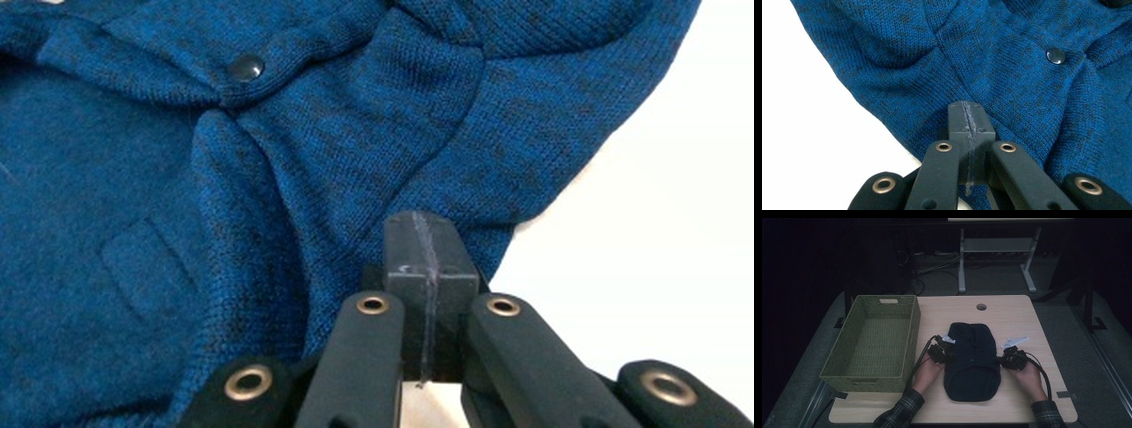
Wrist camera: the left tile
Taking 17 centimetres as the threshold, is point (658,336) beyond it from the camera? (Y/N) N
When you look at this photo, can you tell me which of the two, point (595,342) or point (338,330), is positioned farther away from the camera that took it? Point (595,342)
What's the 3D distance point (539,277) to point (577,281)? A rough figure will do. About 2 centimetres
distance point (301,277) and point (686,269)
A rough figure will do. About 11 centimetres
If I'm looking through this camera, how far away is point (686,269)? A rough figure will do. About 11 centimetres
